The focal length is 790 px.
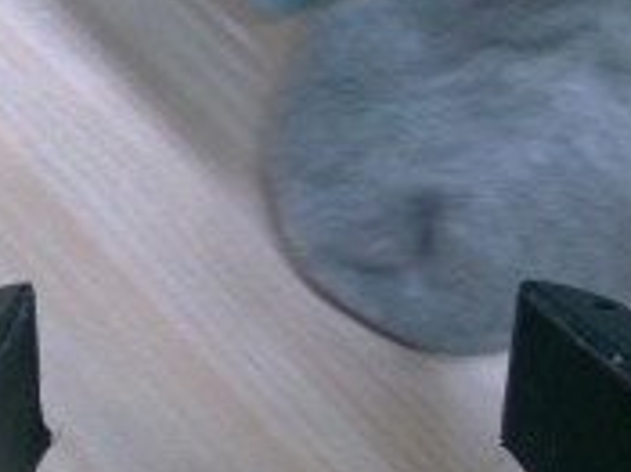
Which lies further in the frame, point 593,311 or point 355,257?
point 355,257

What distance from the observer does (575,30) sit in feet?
0.42

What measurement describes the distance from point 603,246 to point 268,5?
7.0cm

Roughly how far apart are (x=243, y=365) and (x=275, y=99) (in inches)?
1.93

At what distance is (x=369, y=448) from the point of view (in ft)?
0.46

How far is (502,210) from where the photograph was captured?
0.405 feet

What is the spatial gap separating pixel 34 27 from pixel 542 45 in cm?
9.0

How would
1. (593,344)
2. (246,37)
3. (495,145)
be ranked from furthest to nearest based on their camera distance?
(246,37) > (495,145) > (593,344)

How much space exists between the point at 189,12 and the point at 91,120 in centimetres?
2.7

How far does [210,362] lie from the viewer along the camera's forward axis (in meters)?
0.14

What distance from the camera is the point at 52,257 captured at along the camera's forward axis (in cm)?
14.1

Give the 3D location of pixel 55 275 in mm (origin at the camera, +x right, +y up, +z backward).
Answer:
(-48, -7, -141)

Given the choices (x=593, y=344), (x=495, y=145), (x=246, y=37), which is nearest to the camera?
(x=593, y=344)

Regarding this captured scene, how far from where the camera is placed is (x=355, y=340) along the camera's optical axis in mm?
141

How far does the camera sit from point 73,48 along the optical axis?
0.14 metres

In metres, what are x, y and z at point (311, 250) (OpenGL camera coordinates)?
(-0.001, -0.003, -0.136)

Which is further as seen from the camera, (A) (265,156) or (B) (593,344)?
(A) (265,156)

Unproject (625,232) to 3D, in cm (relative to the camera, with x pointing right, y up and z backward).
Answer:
(4.7, 0.0, -12.9)

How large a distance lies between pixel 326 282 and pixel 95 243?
43 millimetres

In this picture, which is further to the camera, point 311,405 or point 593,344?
point 311,405

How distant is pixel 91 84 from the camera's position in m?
0.14

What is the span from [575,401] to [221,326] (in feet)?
0.23

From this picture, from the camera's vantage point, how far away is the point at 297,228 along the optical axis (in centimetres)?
13.7
